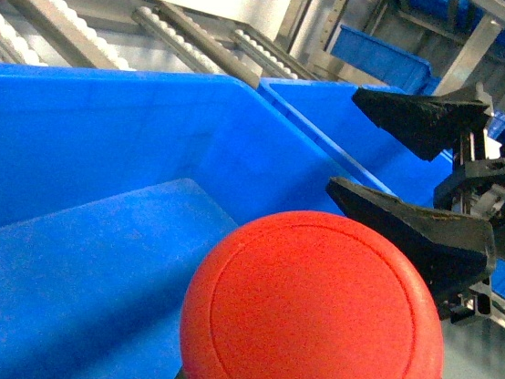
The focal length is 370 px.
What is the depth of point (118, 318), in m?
0.339
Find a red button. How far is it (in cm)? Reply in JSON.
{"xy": [313, 322], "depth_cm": 5.9}
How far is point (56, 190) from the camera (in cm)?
35.2
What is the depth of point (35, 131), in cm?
28.1
